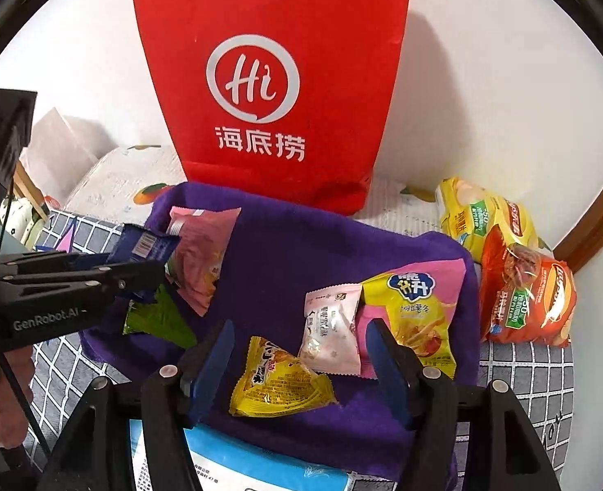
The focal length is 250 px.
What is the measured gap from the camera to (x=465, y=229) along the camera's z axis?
23.4cm

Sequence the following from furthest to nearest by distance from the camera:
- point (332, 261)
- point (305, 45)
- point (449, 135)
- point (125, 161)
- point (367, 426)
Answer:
point (125, 161), point (449, 135), point (332, 261), point (367, 426), point (305, 45)

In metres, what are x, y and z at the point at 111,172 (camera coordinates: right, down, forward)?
(-0.340, -0.135, 0.344)

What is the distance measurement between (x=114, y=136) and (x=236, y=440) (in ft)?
1.86

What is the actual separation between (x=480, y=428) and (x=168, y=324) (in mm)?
206

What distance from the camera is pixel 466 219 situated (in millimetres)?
238

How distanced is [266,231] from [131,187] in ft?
0.82

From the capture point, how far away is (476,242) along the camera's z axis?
0.763ft

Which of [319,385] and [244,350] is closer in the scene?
[319,385]

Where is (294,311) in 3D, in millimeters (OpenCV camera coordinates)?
(-6, 59, 220)

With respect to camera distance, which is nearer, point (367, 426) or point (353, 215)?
point (367, 426)

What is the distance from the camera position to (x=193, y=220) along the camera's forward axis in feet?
0.66

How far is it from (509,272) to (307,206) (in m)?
0.22

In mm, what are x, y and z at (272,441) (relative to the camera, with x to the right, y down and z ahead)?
(-20, 137, 137)

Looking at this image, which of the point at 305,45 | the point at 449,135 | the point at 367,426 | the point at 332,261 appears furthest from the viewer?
the point at 449,135

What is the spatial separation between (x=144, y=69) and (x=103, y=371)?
418 millimetres

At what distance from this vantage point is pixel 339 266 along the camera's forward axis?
24.1 centimetres

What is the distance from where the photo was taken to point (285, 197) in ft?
0.89

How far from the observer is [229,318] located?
0.21m

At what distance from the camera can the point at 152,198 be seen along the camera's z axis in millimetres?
308

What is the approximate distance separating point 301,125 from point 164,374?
0.651ft

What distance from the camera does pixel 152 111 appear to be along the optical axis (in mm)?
332

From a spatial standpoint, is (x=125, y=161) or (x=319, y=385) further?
(x=125, y=161)
